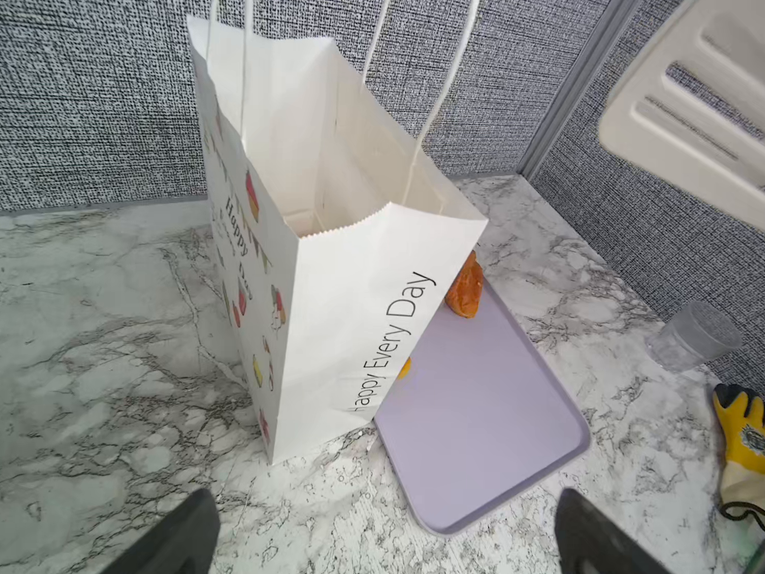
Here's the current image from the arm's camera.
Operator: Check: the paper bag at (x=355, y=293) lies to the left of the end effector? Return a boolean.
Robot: True
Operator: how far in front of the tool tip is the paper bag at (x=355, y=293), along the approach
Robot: 0.115 metres
